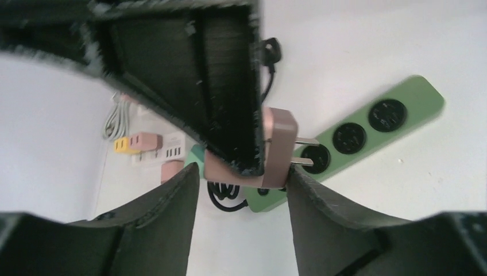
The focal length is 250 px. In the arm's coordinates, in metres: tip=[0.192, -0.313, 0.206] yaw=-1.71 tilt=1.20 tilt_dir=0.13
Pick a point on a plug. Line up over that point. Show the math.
Plug: at (146, 142)
Spot straight below the gripper: (242, 168)
Gap right in the image ≈ -0.290 m
Gap up in the image ≈ 0.078 m
Image right, in the arm's axes = (cos(yaw), sin(yaw)) = (cos(-1.71), sin(-1.71)) = (-0.139, -0.990)
Image up, in the arm's axes = (-sin(yaw), cos(yaw)) = (0.990, -0.139)
Move = gap right × image right + gap up × image up = -0.290 × (-0.139, -0.990) + 0.078 × (0.990, -0.139) = (0.118, 0.276) m
Goal = tip + move = (0.192, -0.313) + (0.118, 0.276) = (0.310, -0.037) m
Length of the move = √(0.118² + 0.276²) = 0.300 m
Lined up to begin with (within 0.02 m)? 0.300 ≥ 0.02, so no
